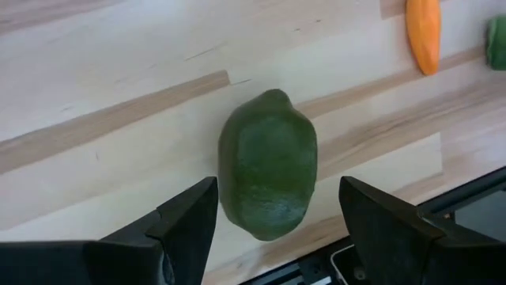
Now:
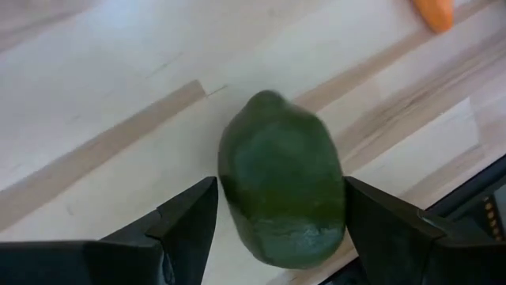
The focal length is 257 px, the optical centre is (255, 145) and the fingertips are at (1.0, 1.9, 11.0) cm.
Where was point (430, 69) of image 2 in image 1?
[414, 103]
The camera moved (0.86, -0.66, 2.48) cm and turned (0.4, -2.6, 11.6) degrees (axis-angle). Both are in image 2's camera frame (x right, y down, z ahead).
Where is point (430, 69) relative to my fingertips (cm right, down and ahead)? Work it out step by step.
In image 1: (414, 103)
Lens distortion: small
With the camera's turn undone = (414, 103) rotated by (-0.4, 2.6, -11.6) degrees = (418, 70)
Disparity in x = 418 − 430 = -12 px
Pixels from centre = 418 − 255 = 163 px
Depth = (focal length × move right − pixels from centre × move ahead) ÷ disparity = (257 × 0.86 − 163 × 2.48) ÷ (-12) = (221.02 − 404.24) ÷ (-12) = -183.22 ÷ (-12) = 15.3 cm
Right of the camera ≈ 10.6 cm
Down from the camera ≈ -4.6 cm
Offset = (right, down, depth) − fingertips = (10.6, -4.6, 15.3) − (1.0, 1.9, 11.0) = (9.6, -6.5, 4.3) cm
Is that point where the fingertips would close? no
